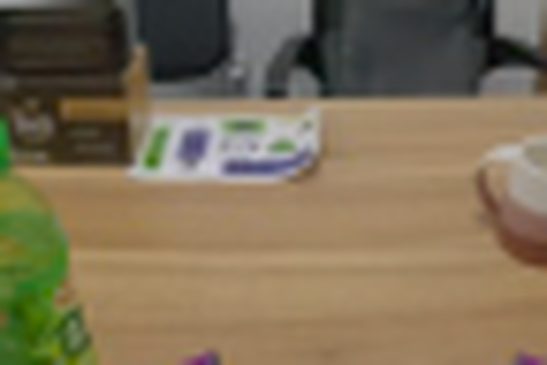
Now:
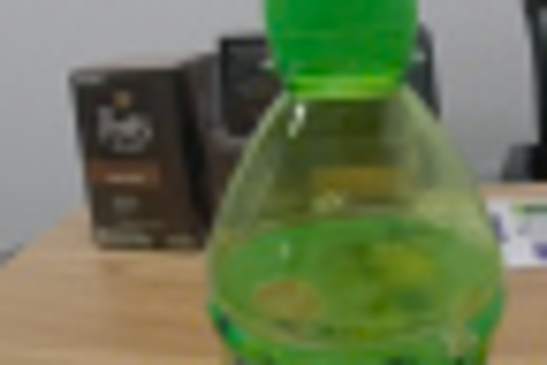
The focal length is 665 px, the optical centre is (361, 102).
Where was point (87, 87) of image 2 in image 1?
out of view
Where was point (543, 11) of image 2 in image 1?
out of view
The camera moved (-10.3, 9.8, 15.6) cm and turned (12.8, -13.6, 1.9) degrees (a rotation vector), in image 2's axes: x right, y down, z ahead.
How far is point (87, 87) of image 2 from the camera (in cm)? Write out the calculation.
Match in image 1: out of view, so can't triangulate
Depth ≈ 48.6 cm
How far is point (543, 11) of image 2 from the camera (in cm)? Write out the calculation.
Match in image 1: out of view, so can't triangulate
Depth ≈ 130.4 cm
